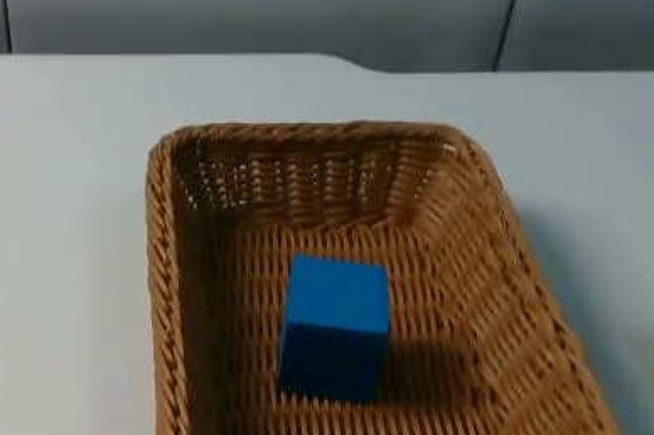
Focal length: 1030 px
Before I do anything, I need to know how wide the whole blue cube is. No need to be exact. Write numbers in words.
Five centimetres.
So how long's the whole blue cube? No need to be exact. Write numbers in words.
Seven centimetres.
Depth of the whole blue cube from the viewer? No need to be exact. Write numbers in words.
Fifty centimetres.
